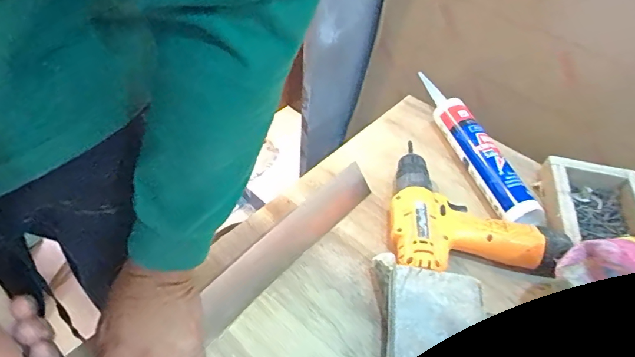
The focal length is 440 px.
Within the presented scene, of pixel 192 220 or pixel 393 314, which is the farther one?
pixel 393 314

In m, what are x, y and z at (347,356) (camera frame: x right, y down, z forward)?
(0.030, 0.178, 0.444)

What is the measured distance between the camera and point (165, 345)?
376mm

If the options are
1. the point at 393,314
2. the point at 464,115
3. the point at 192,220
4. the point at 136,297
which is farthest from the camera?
the point at 464,115

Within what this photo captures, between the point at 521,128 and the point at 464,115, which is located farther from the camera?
the point at 521,128

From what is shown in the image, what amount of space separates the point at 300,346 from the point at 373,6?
1.956ft

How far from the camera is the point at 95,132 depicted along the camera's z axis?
38.7 cm

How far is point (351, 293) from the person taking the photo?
493 mm

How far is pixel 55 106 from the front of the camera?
0.349m

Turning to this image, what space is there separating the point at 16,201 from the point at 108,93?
16.3 cm

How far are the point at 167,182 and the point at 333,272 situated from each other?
0.805 ft

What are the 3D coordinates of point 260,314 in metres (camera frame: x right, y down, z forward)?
(-0.061, 0.145, 0.472)

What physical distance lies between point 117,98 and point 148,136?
75 mm

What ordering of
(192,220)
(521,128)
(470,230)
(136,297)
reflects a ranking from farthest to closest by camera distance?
1. (521,128)
2. (470,230)
3. (136,297)
4. (192,220)

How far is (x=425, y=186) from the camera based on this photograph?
55.0 centimetres

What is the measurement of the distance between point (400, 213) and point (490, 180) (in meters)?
0.137

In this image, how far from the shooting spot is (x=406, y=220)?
1.700ft

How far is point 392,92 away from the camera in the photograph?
0.840 meters

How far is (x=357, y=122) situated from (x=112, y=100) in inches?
23.40

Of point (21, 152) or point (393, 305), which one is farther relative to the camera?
point (393, 305)

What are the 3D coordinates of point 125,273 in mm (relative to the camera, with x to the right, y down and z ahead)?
(-166, 82, 384)

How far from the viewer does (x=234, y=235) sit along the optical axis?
0.541 meters

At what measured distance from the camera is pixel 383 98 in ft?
2.810
